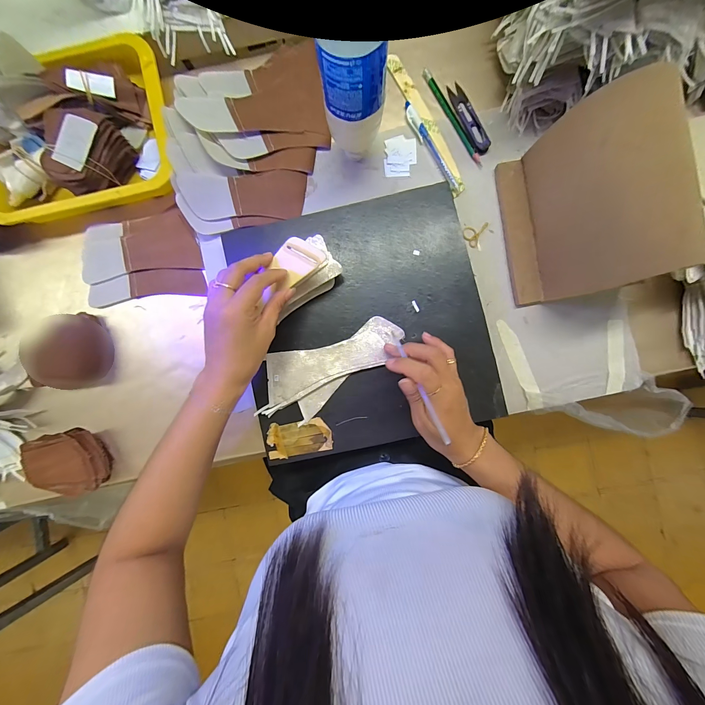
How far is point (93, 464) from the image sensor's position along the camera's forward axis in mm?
387

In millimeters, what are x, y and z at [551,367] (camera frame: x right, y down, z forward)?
(261, 20, 393)

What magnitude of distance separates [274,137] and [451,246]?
274 mm

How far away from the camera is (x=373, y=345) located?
369mm

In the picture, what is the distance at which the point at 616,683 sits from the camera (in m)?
0.134

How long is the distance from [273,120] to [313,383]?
0.350 metres

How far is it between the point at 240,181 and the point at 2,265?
14.13 inches

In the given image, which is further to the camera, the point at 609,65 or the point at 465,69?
the point at 465,69

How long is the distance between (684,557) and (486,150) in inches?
62.24

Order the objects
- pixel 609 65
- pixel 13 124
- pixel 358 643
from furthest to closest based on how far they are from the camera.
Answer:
pixel 13 124 → pixel 609 65 → pixel 358 643

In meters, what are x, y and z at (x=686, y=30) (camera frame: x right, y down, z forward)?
(0.325, -0.314, 0.292)

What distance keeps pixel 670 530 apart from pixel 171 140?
5.870 ft

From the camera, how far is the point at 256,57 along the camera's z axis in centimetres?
40.0

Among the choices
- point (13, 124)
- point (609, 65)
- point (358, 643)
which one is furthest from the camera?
point (13, 124)

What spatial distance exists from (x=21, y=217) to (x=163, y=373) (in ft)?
0.850

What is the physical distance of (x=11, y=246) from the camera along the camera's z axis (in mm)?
410

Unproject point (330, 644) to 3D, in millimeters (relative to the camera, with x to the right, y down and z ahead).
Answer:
(-13, 168, 173)

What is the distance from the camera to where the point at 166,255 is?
16.10 inches

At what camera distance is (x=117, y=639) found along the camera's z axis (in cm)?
22.4

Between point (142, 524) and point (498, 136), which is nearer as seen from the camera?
point (142, 524)

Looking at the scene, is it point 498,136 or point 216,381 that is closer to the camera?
point 216,381

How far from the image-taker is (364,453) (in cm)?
42.7

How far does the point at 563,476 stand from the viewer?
111.3 cm
